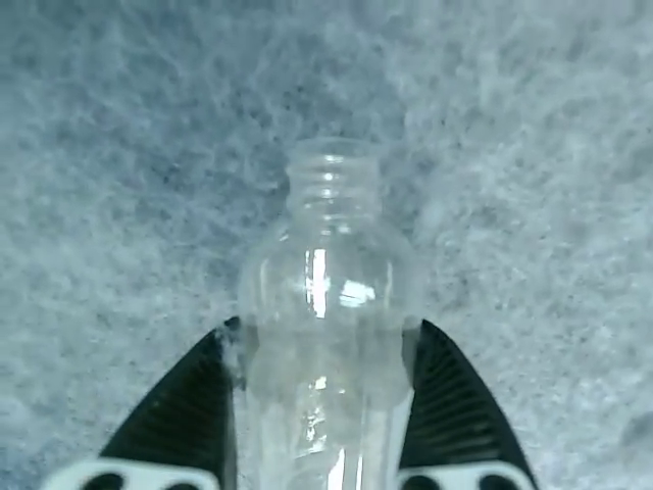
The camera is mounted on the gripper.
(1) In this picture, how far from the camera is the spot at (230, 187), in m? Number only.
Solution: 0.115
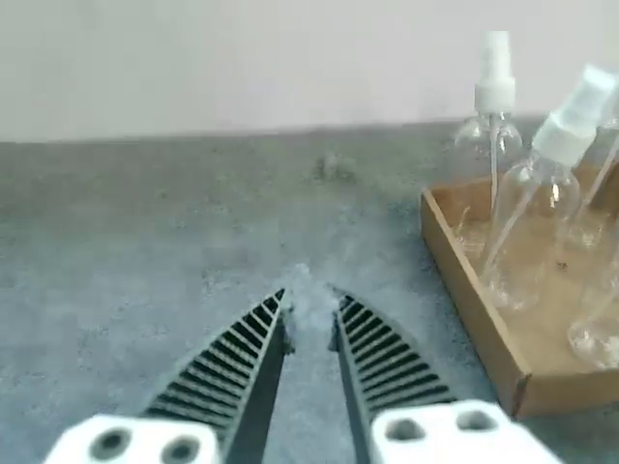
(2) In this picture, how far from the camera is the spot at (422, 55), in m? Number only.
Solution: 0.420
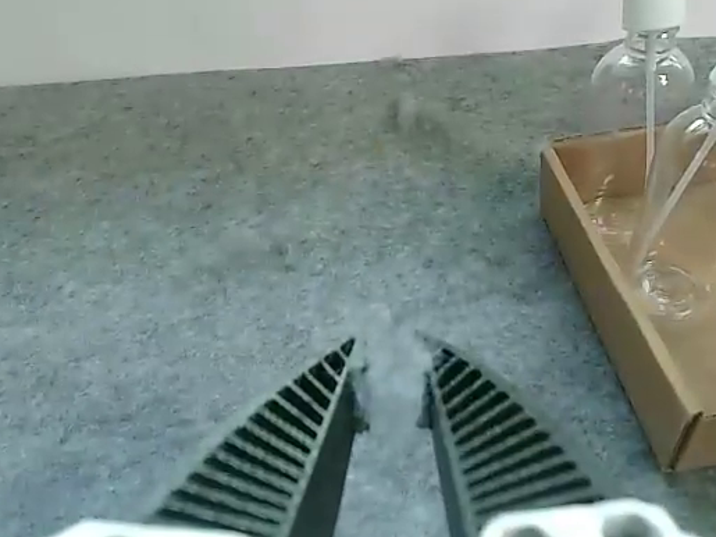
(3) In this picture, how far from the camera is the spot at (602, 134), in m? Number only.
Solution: 0.299
